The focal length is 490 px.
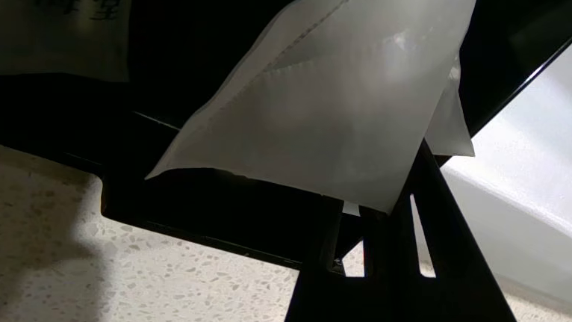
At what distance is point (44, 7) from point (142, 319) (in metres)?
0.178

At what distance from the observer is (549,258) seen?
0.448 m

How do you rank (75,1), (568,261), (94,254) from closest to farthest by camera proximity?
(75,1)
(94,254)
(568,261)

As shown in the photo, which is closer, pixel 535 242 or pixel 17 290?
pixel 17 290

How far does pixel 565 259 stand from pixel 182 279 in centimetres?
41.8

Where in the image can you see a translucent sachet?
(338, 79)

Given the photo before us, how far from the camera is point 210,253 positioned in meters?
0.229

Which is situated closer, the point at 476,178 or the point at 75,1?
the point at 75,1

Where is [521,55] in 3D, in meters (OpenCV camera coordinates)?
(0.066, -0.030, 0.130)

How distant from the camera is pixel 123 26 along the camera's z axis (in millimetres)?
127

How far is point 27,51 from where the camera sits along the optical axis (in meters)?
0.124

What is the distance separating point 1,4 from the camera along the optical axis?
11.5cm

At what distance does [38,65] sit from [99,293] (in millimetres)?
137

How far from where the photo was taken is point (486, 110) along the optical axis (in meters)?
0.137

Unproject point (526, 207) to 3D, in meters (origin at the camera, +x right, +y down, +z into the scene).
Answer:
(0.244, 0.047, 0.469)

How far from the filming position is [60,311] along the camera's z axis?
9.22 inches

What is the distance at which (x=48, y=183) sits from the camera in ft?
0.616

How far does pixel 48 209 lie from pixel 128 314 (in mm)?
77
